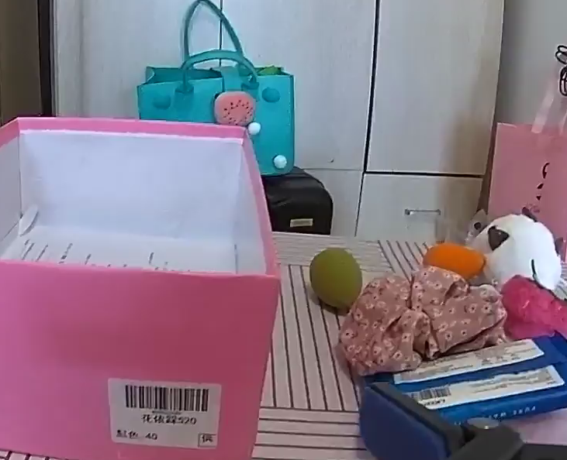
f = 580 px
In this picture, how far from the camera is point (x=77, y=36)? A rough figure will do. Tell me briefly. Approximately 107 centimeters.
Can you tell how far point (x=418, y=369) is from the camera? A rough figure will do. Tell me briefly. I'd say 32 centimeters.
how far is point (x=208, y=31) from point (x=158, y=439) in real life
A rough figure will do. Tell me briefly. That's roughly 102 centimeters.
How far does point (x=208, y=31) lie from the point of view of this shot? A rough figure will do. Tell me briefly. Maybe 113 centimeters.
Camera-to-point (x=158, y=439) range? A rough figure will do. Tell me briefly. Roughly 25 centimeters from the viewpoint.
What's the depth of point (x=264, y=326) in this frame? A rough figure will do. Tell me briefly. Point (x=264, y=326) sits about 23 centimeters away.
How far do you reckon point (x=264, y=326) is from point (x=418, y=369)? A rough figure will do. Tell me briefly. Just about 13 centimeters.
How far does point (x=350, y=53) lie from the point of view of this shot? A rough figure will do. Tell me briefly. 121 centimeters or so.
